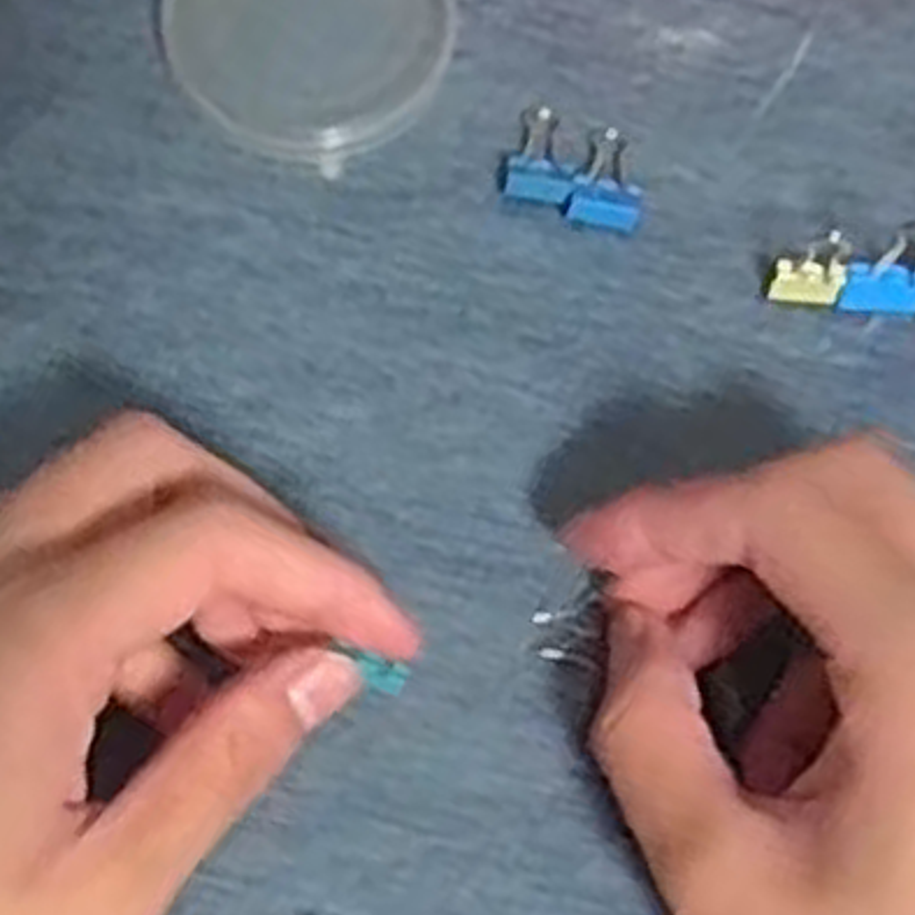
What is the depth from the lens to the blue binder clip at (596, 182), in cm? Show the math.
Opposite edges: (604, 129), (604, 232)
Real span across the line of sight: about 2.4 cm
Span in the image = 232 - 129 = 103 px
Focal length: about 1610 px
Distance from the camera = focal length * real span / span in the image = 1610 * 2.4 / 103 = 37.5 cm
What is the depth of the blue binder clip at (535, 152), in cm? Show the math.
Opposite edges: (536, 105), (536, 207)
Real span across the line of sight: about 2.3 cm
Span in the image = 207 - 105 = 102 px
Distance from the camera = focal length * real span / span in the image = 1610 * 2.3 / 102 = 36.3 cm
